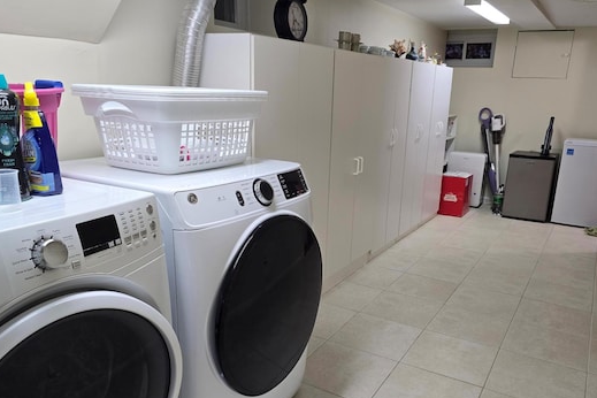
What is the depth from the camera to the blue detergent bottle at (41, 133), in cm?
122.7
